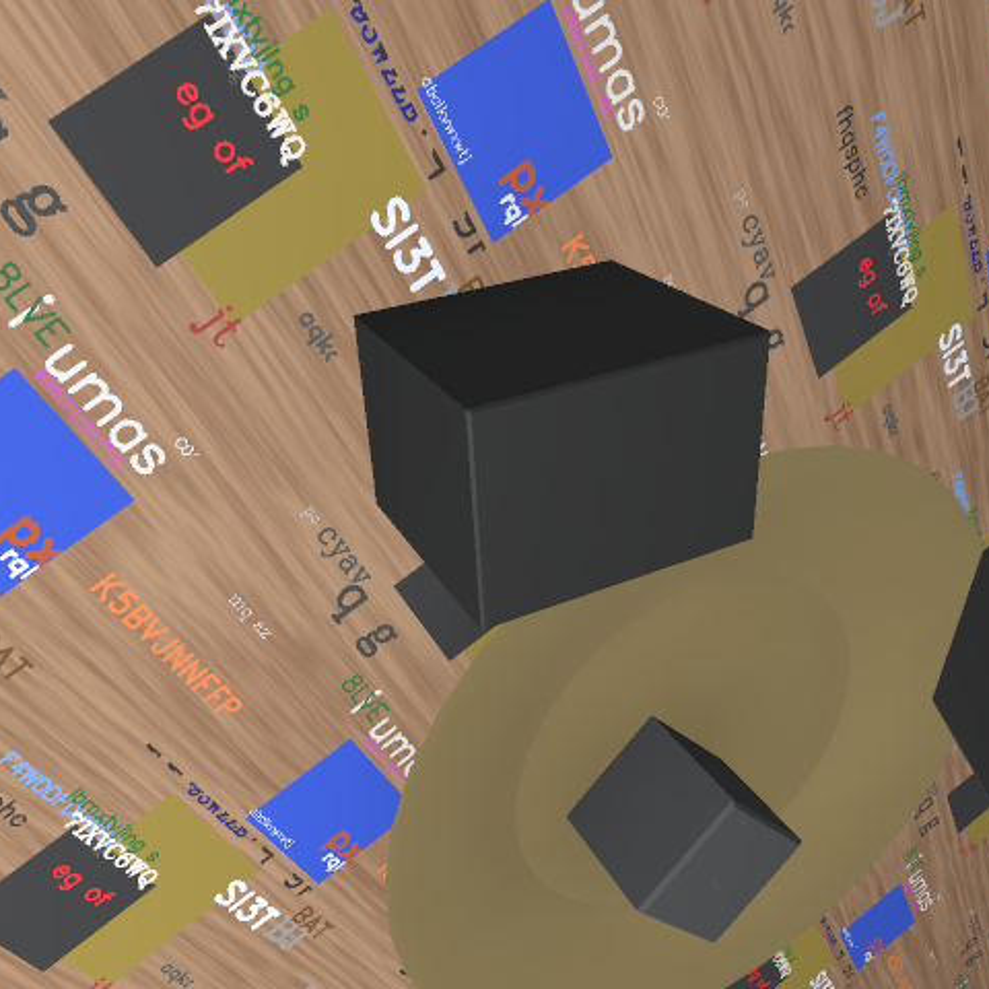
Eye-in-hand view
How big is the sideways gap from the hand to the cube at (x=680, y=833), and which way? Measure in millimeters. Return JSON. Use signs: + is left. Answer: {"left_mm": -80}
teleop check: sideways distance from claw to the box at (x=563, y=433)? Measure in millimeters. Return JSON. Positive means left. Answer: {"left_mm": -28}
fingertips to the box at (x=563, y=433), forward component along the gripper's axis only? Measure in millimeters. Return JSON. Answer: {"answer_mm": 116}
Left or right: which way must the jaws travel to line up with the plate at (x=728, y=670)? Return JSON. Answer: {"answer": "right"}
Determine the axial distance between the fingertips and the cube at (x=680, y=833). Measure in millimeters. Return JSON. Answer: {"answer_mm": 147}
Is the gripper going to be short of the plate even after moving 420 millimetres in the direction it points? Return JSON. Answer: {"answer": false}
